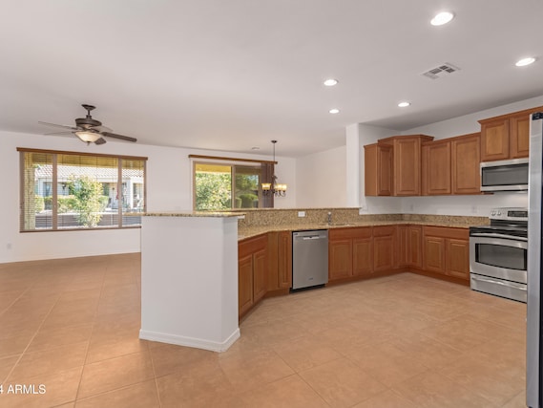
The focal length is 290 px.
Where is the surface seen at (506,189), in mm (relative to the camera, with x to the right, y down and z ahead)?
(3127, -191, 3729)

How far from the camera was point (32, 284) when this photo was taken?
4.59 metres

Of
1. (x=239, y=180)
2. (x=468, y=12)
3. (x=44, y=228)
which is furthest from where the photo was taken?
(x=239, y=180)

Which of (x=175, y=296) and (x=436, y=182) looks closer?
(x=175, y=296)

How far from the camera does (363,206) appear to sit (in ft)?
17.5

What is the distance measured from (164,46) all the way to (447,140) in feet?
14.2

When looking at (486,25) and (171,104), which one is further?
(171,104)

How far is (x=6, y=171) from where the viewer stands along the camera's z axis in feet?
20.2

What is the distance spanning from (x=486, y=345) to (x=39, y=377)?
3.55 metres

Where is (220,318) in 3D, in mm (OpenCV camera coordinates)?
(-426, 976, 2486)

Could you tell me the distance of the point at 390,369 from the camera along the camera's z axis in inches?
84.6

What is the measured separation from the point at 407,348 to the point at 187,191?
21.4 ft

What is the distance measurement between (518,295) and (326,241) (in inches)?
96.9

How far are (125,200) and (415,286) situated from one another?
656cm

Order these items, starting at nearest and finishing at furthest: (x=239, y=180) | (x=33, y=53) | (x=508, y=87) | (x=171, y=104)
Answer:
1. (x=33, y=53)
2. (x=508, y=87)
3. (x=171, y=104)
4. (x=239, y=180)

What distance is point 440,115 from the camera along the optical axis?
15.5 feet

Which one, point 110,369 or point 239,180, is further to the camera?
point 239,180

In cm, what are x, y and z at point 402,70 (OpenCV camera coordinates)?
(144, -147, 312)

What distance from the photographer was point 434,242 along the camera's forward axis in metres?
4.57

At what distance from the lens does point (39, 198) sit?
21.1 feet

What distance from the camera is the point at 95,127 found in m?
4.46

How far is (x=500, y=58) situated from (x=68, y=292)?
596 cm

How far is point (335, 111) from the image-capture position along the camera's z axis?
4642 mm
